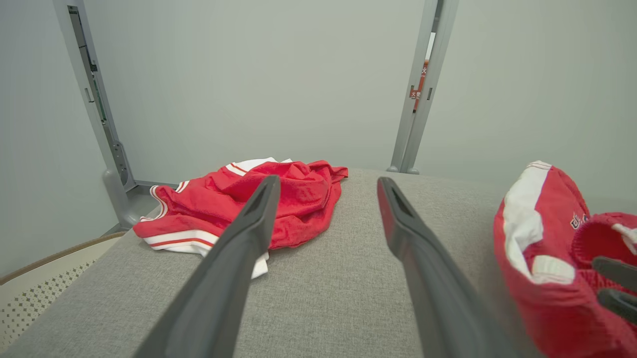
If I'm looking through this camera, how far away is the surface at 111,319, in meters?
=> 0.205 meters.
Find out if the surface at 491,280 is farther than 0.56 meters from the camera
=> No.
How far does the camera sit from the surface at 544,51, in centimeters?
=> 60.7 centimeters.
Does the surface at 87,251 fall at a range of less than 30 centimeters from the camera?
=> No.
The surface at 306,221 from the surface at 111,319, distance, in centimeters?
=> 20.7 centimeters.
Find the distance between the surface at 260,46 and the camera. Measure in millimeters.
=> 674 millimeters.
